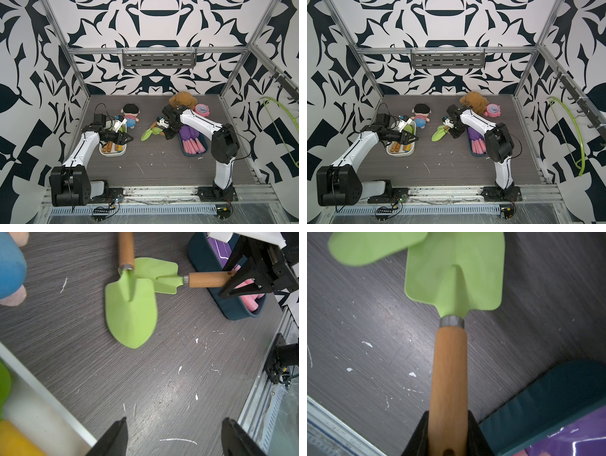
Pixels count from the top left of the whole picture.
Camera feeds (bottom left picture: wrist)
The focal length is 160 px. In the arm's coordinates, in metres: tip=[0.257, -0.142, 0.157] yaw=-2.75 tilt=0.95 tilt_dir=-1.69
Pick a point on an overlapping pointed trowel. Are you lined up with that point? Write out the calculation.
Overlapping pointed trowel: at (131, 312)
Spot straight below the gripper: (110, 411)
Offset right in the image ~ 0.005 m
Offset up in the image ~ 0.121 m
Image right, in the arm's axes = (cos(yaw), sin(yaw)) = (cos(-2.75), sin(-2.75)) = (-0.924, -0.382)
Image up, in the arm's axes = (-sin(yaw), cos(yaw)) = (0.382, -0.924)
Move = offset right * image right + offset up * image up = 0.005 * (-0.924, -0.382) + 0.121 * (0.382, -0.924) = (0.042, -0.114) m
Target = tip + move = (0.257, -0.142) + (0.042, -0.114) = (0.299, -0.256) m
Length of the move = sqrt(0.042**2 + (-0.114)**2) = 0.121 m
Lined up (within 0.02 m)? 0.121 >= 0.02, so no
